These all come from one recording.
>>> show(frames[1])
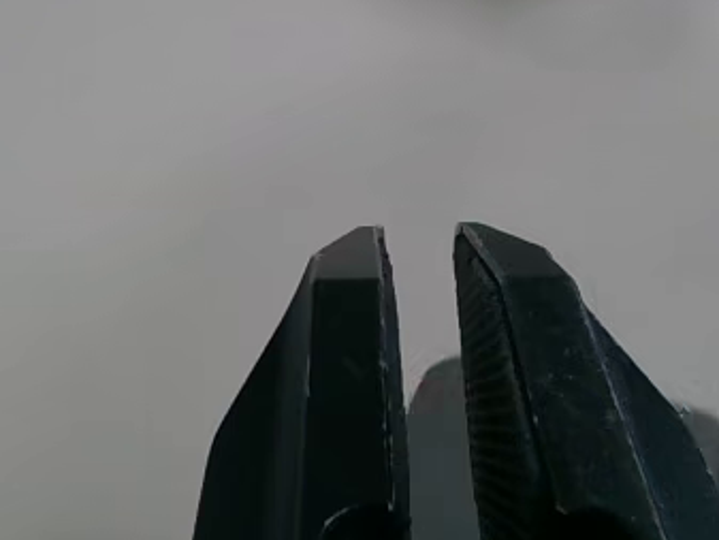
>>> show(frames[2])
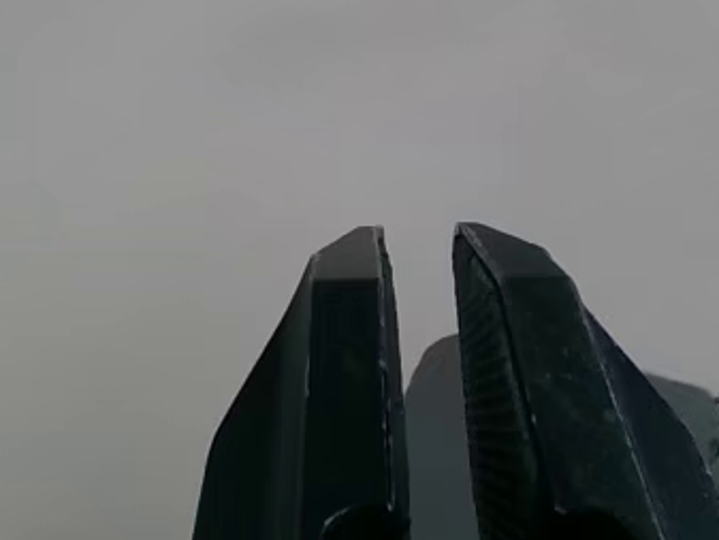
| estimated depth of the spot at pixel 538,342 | 7.3 centimetres |
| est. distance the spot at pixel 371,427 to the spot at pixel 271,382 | 1.2 centimetres |
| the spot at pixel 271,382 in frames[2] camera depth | 7.3 centimetres |
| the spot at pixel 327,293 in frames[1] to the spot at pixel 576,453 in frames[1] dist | 2.7 centimetres |
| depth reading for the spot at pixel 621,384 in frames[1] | 7.1 centimetres |
